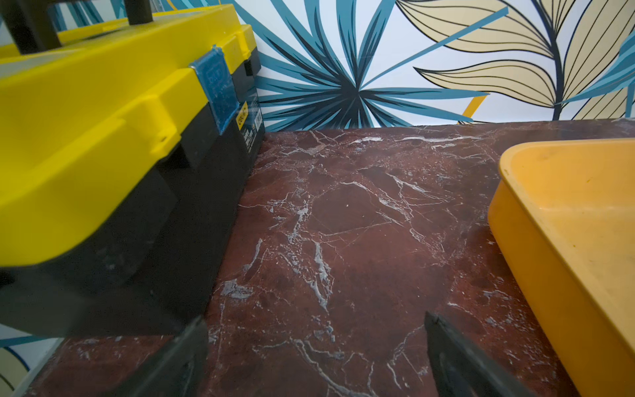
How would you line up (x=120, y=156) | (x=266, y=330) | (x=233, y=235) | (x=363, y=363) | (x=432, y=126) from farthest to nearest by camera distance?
(x=432, y=126), (x=233, y=235), (x=266, y=330), (x=363, y=363), (x=120, y=156)

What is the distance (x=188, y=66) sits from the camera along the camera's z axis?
0.180m

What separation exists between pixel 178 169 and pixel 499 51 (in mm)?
467

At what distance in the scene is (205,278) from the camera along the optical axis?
0.196 m

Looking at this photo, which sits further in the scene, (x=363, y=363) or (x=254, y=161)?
(x=254, y=161)

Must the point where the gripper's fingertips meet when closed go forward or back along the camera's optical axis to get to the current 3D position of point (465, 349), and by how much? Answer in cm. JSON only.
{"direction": "back", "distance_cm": 2.4}

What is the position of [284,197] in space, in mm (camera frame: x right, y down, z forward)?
(-43, 0, 293)

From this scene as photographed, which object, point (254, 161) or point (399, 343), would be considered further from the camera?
point (254, 161)

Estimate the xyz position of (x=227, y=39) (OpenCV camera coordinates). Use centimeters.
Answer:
(-9.9, -16.4, 24.6)

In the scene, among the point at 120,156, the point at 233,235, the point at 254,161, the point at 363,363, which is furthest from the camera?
the point at 254,161

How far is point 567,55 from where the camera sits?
0.339 meters

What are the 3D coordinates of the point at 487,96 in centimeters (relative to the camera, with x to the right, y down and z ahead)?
(29.5, -16.4, 38.3)

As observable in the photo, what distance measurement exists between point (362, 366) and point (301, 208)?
0.162m

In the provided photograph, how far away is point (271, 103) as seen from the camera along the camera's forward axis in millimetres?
421

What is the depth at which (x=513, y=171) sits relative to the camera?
7.90 inches

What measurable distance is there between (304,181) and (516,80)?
0.386m

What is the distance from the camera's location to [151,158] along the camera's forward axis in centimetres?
12.4

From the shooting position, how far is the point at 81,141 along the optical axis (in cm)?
9.7

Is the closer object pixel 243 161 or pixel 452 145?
pixel 243 161

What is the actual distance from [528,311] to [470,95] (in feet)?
1.119

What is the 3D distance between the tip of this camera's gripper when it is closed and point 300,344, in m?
0.099

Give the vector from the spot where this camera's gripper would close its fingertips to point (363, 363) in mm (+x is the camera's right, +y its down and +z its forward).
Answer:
(34, 64, 67)

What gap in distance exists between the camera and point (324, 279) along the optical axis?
0.210 metres

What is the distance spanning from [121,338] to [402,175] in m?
0.336

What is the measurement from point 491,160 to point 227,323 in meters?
0.372

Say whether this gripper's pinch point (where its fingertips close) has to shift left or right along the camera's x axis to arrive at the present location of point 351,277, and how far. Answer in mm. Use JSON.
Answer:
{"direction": "right", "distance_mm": 32}

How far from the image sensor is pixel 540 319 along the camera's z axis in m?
0.155
